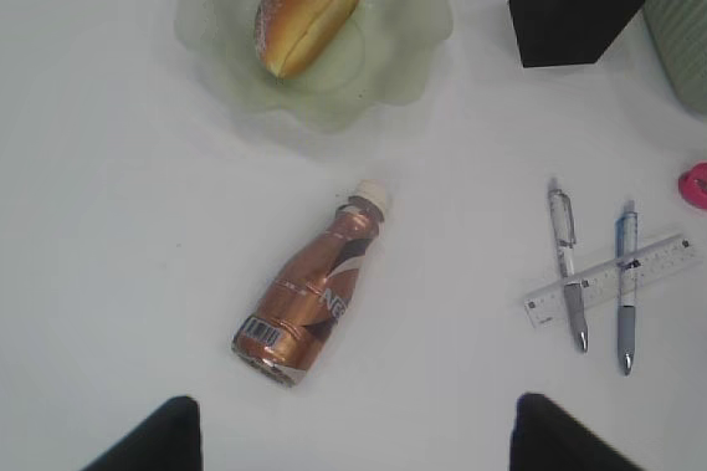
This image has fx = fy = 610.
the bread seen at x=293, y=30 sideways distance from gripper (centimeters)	4.6 left
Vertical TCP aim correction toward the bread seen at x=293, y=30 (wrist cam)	up
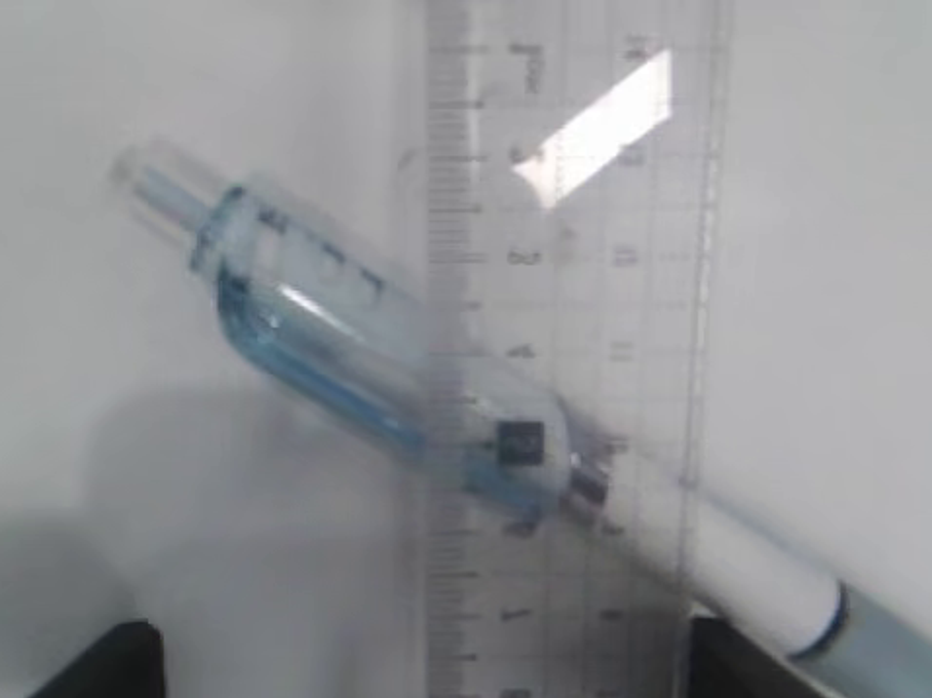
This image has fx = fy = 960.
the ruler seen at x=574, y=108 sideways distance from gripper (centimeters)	1.4 right
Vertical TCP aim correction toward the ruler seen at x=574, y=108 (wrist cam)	up
